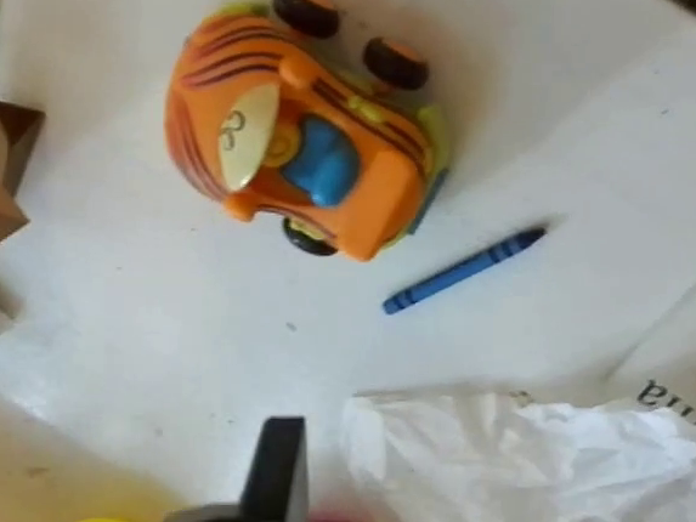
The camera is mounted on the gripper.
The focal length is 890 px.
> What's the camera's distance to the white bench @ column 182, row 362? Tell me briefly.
The depth is 47.4 cm.
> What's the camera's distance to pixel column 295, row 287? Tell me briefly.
The depth is 44.4 cm.
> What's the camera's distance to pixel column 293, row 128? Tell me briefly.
The depth is 36.1 cm.
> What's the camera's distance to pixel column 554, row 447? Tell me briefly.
The depth is 41.9 cm.
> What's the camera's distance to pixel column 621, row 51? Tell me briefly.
The depth is 37.1 cm.
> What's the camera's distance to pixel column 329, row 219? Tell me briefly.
The depth is 36.7 cm.
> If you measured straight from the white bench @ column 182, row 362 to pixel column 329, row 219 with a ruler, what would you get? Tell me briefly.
Best guess: 15.1 cm.
